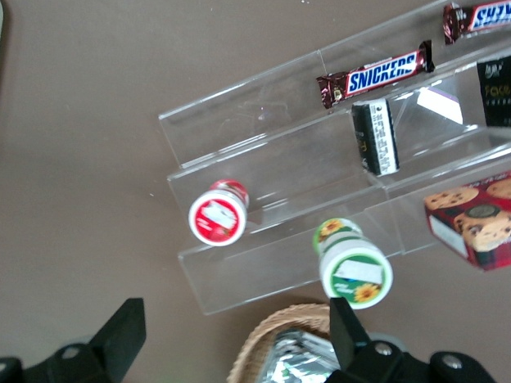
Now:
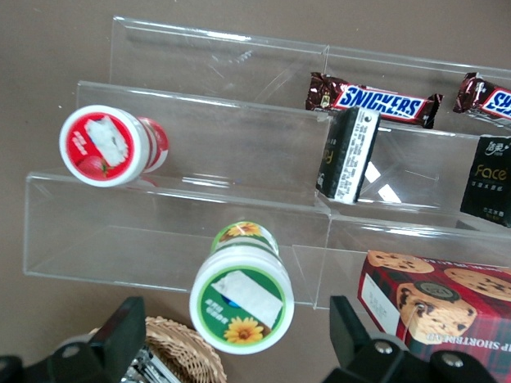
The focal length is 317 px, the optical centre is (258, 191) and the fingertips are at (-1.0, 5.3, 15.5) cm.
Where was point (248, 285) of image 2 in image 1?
[355, 265]
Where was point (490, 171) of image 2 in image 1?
[496, 89]
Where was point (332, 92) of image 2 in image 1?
[340, 84]
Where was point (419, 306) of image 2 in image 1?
[472, 229]
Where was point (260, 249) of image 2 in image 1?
[350, 239]
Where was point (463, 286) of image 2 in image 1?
[502, 198]
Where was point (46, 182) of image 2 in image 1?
[192, 255]
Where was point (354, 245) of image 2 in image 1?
[412, 198]
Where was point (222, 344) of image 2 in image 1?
[356, 305]
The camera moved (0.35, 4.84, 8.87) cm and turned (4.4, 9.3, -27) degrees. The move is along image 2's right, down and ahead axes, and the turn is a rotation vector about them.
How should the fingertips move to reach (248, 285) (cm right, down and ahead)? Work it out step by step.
Same point in image 1: (355, 265)
Lens distortion: small
With the camera's turn undone = (355, 265) rotated by (-4.4, -9.3, 27) degrees = (255, 313)
Disparity in y = 313 − 285 = 28 px
Pixels from centre = 313 − 191 = 122 px
Depth = (focal length × move down − pixels from centre × move ahead) / disparity = (317 × 4.84 − 122 × 8.87) / 28 = (1534.28 − 1082.14) / 28 = 452.14 / 28 = 16.1 cm
Right of the camera = (x − centre x) × depth / focal length = (248 − 258) × 16.1 / 317 = -0.5 cm
Down from the camera = (y − centre y) × depth / focal length = (285 − 191) × 16.1 / 317 = 4.8 cm
From the fingertips = (right, down, depth) − fingertips = (-0.5, 4.8, 16.1) − (-1.0, 5.3, 15.5) = (0.5, -0.5, 0.6) cm
Between the fingers? maybe
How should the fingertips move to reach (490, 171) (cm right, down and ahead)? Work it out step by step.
Same point in image 1: (496, 89)
Lens distortion: small
With the camera's turn undone = (496, 89) rotated by (-4.4, -9.3, 27) degrees = (436, 217)
Disparity in x = 436 − 490 = -54 px
Pixels from centre = 436 − 258 = 178 px
Depth = (focal length × move right − pixels from centre × move ahead) / disparity = (317 × 0.35 − 178 × 8.87) / (-54) = (110.95 − 1578.86) / (-54) = -1467.91 / (-54) = 27.2 cm
Right of the camera ≈ 20.2 cm
Down from the camera ≈ -1.8 cm
From the fingertips = (right, down, depth) − fingertips = (20.2, -1.8, 27.2) − (-1.0, 5.3, 15.5) = (21.2, -7.1, 11.7) cm
Between the fingers? no
